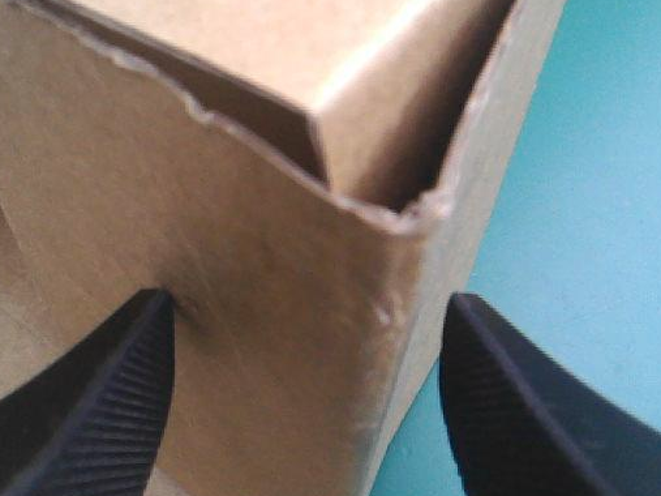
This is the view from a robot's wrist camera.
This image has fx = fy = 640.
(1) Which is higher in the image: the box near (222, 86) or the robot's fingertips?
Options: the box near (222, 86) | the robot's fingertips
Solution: the box near (222, 86)
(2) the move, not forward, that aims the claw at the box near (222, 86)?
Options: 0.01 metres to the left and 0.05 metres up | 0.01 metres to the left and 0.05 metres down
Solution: 0.01 metres to the left and 0.05 metres up
